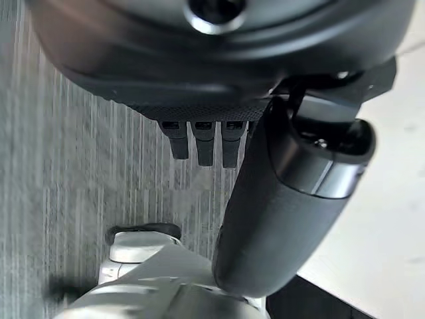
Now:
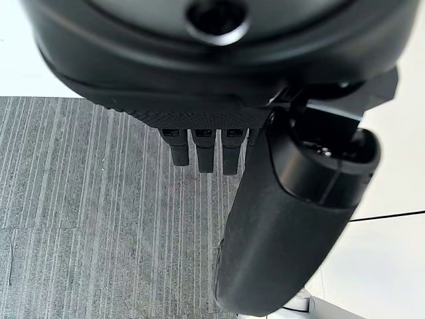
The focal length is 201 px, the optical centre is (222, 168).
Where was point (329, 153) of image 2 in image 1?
on the gripper
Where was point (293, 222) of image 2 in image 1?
on the gripper
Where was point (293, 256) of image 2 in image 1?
on the gripper
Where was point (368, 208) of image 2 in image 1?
hidden
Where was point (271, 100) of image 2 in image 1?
on the gripper
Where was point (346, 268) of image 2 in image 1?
hidden
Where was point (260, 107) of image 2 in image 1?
on the gripper
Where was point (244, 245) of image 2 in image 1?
on the gripper
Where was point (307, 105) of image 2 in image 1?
on the gripper
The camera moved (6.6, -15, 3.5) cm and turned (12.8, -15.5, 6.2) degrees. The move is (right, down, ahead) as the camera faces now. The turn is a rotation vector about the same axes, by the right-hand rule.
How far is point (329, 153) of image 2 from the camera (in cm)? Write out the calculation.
Match in image 1: it moves with the camera, so can't triangulate
Depth by eye ≈ 5.7 cm
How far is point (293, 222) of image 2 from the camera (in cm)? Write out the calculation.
Match in image 1: it moves with the camera, so can't triangulate
Depth by eye ≈ 6.0 cm
